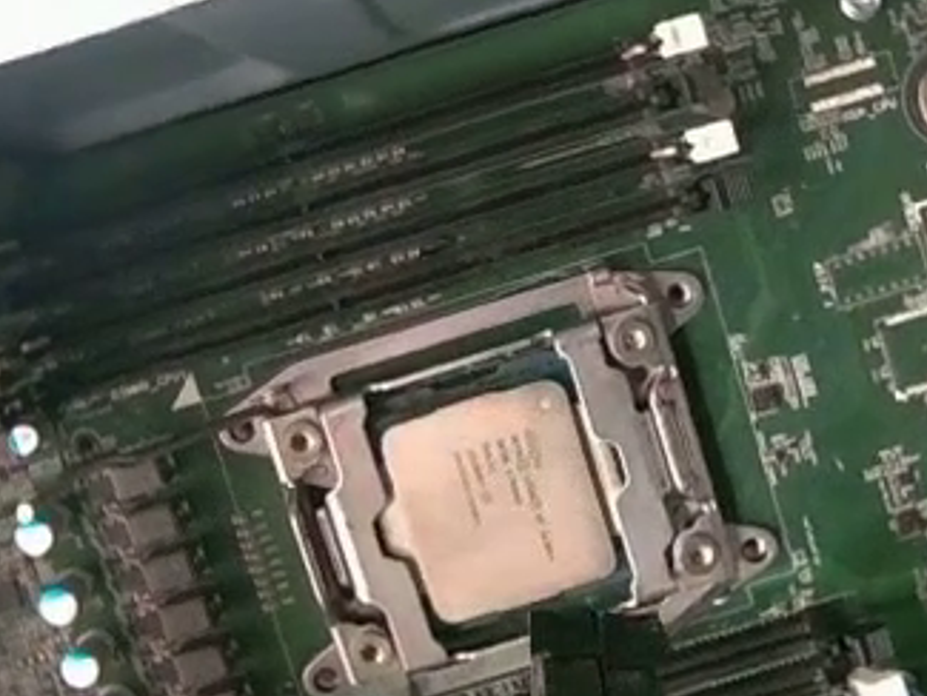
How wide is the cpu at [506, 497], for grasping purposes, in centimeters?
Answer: I'd put it at 4.5 centimeters.
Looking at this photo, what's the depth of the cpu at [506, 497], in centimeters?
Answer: Around 23.1 centimeters.
